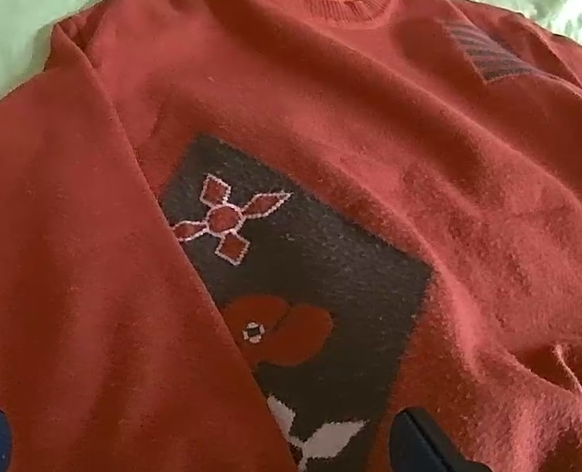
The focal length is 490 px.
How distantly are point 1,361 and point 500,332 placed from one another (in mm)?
253

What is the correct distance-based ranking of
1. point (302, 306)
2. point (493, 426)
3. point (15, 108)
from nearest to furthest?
point (493, 426), point (302, 306), point (15, 108)

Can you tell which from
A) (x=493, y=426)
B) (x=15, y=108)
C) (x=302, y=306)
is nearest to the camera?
(x=493, y=426)

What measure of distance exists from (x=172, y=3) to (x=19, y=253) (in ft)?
0.890

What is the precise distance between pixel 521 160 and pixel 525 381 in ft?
0.558

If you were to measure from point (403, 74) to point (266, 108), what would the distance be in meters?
0.125

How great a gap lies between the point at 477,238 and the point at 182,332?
17.5cm

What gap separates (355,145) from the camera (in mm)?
306

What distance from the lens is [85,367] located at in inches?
7.76

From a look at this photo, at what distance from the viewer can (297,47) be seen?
1.174 feet

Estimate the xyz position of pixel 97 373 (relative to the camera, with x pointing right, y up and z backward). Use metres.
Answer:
(-0.083, -0.060, -0.197)

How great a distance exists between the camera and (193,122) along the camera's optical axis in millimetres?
306

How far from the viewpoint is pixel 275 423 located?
19.3cm

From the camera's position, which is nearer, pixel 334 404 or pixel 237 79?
pixel 334 404

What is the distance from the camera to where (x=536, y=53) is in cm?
40.4

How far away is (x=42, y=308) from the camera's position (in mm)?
215

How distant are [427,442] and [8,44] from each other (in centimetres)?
45.3

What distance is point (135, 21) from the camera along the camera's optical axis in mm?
371

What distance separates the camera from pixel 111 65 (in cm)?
33.5

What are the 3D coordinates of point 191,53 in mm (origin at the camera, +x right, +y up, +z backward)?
(-73, 142, -357)

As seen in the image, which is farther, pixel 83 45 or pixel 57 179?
pixel 83 45

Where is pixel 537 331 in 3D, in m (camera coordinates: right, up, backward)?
(0.138, -0.049, -0.244)
